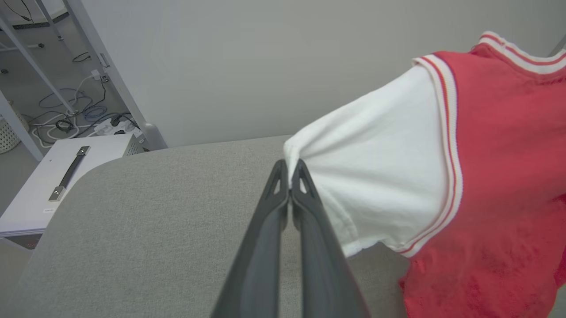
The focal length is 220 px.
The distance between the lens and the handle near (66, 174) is 0.602 m.
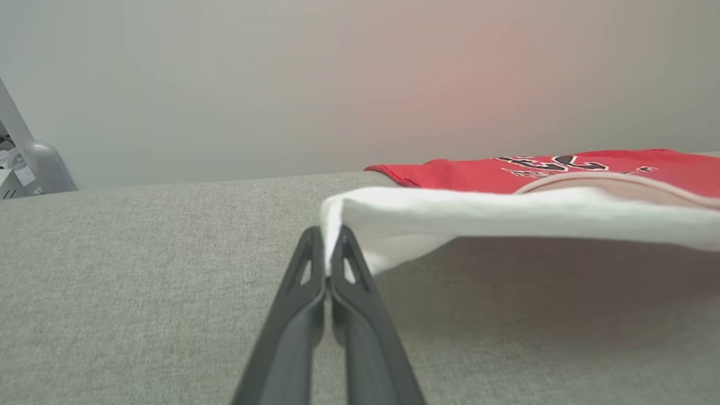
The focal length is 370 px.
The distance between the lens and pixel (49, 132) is 0.418 m.
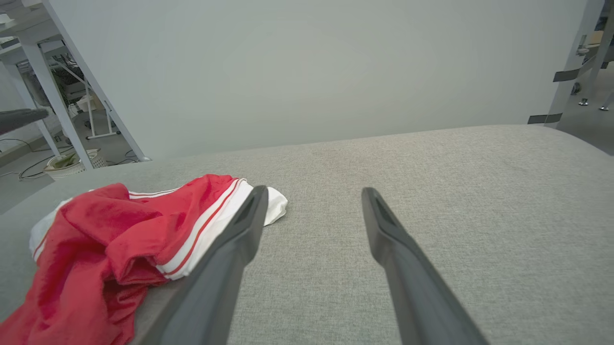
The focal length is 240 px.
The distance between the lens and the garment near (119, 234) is 0.195 m.
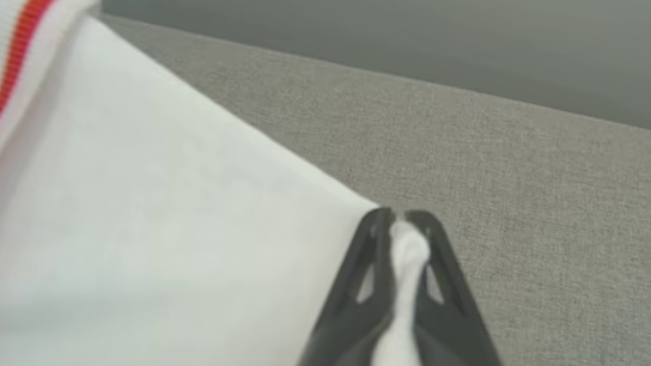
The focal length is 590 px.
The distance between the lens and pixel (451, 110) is 0.365 m.
